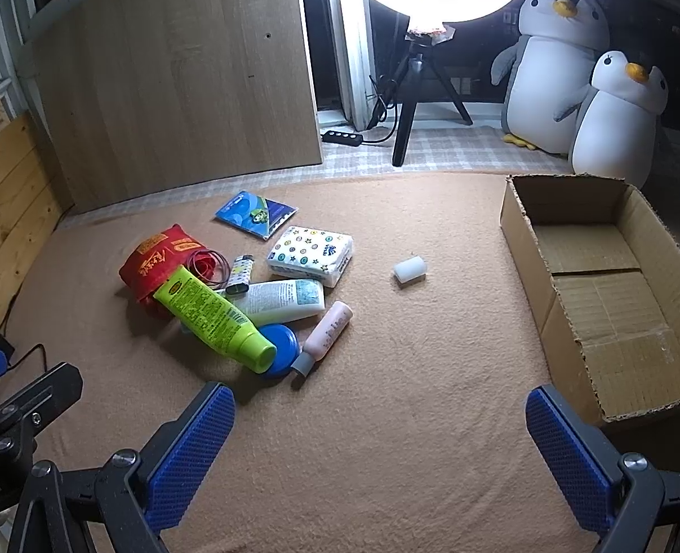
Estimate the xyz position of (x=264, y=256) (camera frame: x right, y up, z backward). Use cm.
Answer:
(-8.6, 2.2, -38.8)

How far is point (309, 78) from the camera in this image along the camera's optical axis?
42.3cm

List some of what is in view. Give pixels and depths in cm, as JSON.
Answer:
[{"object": "blue lid", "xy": [280, 339], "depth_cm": 29.6}, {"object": "blanket", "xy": [405, 458], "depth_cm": 22.6}, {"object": "cardboard box", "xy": [610, 289], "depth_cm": 27.4}, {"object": "green tube", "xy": [213, 319], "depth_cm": 29.7}]

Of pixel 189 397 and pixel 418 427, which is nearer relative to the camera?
pixel 418 427

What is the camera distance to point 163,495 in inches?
2.51

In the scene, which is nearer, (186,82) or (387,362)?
(387,362)

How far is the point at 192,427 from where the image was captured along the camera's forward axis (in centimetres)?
8.4

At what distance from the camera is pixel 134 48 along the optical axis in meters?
0.390

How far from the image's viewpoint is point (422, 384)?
26.2cm

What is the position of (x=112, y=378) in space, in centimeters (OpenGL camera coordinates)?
(-25.4, -10.8, -31.2)

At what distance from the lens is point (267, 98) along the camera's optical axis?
0.446m

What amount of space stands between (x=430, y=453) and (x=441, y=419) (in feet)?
0.093

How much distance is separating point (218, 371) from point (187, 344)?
0.174 feet

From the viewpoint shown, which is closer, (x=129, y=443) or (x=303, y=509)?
(x=303, y=509)

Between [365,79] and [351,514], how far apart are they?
57.0 cm

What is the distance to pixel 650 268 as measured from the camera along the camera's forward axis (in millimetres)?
262

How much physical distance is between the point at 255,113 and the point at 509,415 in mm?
489

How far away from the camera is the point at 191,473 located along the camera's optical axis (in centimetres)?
7.8
